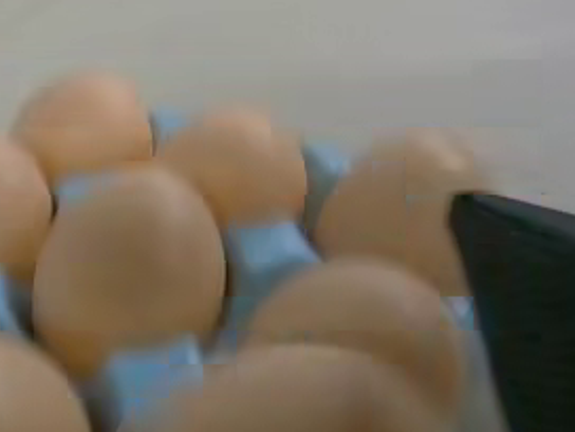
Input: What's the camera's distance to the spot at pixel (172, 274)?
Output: 16.8 centimetres.
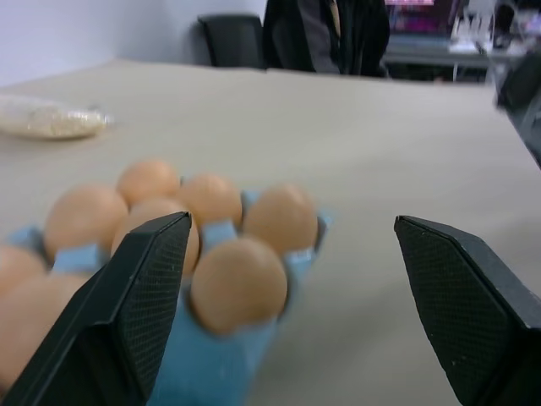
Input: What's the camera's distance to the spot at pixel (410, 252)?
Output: 9.5 centimetres.
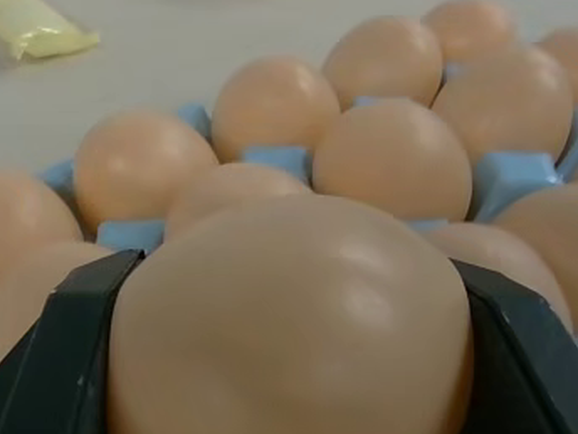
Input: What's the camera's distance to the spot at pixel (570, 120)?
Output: 20.0 centimetres.
